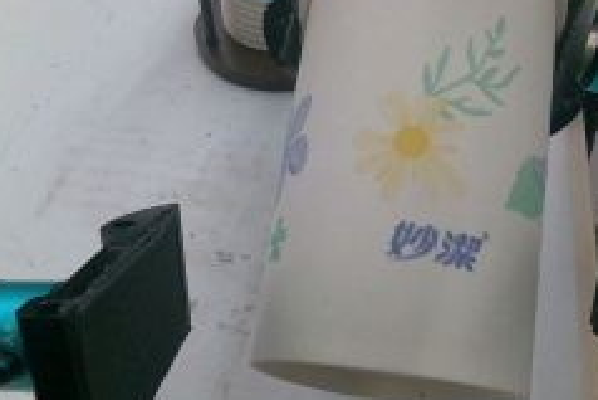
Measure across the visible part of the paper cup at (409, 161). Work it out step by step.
Physical size ~ 4.9 cm
Edges: (288, 150), (543, 174)
Size in pixels = sqrt((543 - 288)**2 + (174 - 150)**2) = 256 px
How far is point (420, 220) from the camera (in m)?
0.093
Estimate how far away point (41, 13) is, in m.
0.372
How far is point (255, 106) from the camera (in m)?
0.320
